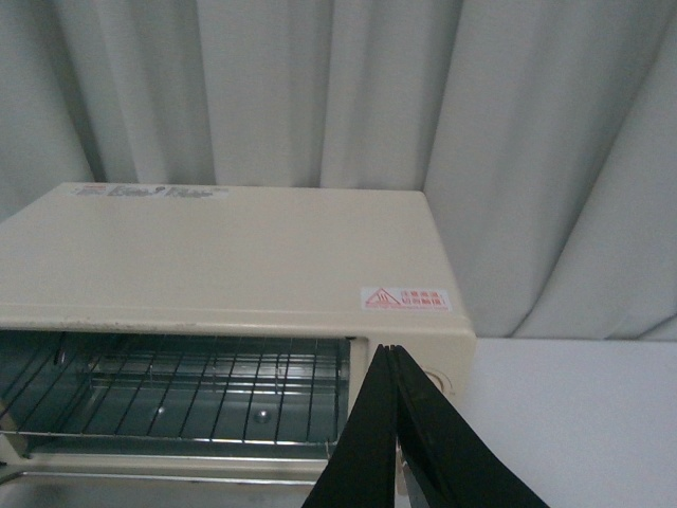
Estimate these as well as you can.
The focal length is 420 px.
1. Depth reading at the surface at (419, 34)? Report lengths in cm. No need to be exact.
33 centimetres
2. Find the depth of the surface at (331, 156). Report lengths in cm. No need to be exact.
39 centimetres
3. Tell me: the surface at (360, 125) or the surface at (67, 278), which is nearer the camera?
the surface at (67, 278)
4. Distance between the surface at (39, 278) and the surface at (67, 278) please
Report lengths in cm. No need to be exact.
2 centimetres
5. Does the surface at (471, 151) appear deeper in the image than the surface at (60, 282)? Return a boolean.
true
